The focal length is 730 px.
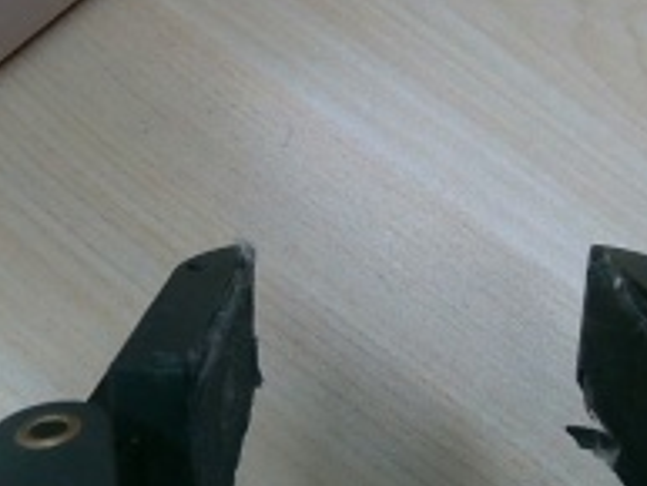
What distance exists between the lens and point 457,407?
0.128m

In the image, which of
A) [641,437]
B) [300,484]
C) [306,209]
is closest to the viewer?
[641,437]

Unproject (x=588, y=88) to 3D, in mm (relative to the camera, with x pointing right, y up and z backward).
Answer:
(58, 34, -157)

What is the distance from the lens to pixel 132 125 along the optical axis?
0.487ft

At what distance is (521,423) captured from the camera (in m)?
0.127

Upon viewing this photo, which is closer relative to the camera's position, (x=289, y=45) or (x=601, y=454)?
(x=601, y=454)

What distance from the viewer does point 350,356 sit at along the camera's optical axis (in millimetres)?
131

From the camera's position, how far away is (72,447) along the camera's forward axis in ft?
0.214

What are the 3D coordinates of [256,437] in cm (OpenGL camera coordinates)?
(-1.1, -3.3, -12.5)

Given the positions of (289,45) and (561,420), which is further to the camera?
(289,45)

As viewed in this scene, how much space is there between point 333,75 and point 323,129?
14 mm

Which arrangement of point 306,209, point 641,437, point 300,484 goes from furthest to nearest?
point 306,209
point 300,484
point 641,437

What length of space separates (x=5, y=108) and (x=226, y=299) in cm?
8.9

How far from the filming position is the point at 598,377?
0.304 ft

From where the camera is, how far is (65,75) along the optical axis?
0.152 metres

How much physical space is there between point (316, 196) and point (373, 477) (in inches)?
2.14

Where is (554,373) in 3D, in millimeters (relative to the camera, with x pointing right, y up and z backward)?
(42, -24, -131)

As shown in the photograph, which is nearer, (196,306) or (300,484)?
(196,306)

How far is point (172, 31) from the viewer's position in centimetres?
15.8

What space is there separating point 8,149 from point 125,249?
0.107ft

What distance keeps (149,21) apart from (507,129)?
8.0 centimetres

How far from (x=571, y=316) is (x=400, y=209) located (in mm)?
39

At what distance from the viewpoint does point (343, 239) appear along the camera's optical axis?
5.52 inches
